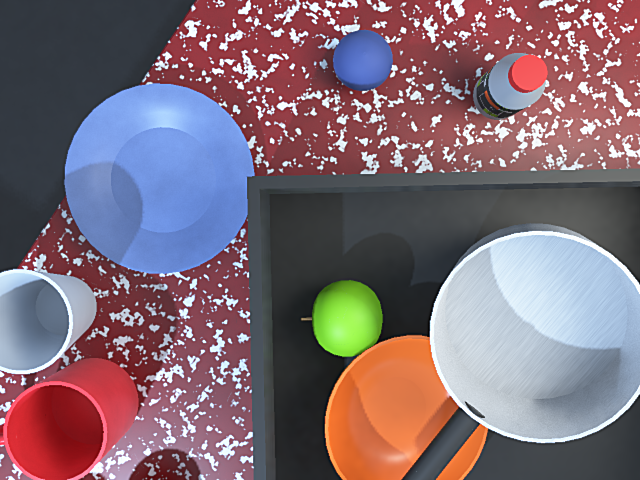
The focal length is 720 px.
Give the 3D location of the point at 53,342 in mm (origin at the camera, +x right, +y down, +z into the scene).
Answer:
(-258, 99, 701)

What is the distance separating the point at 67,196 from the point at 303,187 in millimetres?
252

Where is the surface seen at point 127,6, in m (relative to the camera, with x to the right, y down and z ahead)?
(-0.414, -0.503, 1.557)

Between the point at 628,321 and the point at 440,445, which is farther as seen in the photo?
the point at 628,321

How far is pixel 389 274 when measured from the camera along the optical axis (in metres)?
0.724

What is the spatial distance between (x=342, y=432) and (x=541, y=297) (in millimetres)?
226

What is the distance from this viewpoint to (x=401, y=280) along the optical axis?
2.375ft

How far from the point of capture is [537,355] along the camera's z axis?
0.660 meters

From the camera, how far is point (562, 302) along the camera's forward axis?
649 mm

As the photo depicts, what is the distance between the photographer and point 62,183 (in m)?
1.567

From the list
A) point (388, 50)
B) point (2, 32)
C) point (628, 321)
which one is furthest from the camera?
point (2, 32)

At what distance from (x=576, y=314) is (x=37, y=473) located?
49.5 centimetres

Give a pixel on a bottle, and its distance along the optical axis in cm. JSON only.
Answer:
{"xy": [510, 86], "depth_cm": 62.8}

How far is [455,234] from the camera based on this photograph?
28.45 inches

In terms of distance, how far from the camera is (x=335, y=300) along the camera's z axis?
0.661 metres

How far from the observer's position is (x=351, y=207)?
0.722 m

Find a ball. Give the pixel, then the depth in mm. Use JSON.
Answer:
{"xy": [362, 60], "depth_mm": 665}

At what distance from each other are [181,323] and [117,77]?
985 mm

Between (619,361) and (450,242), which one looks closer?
(619,361)
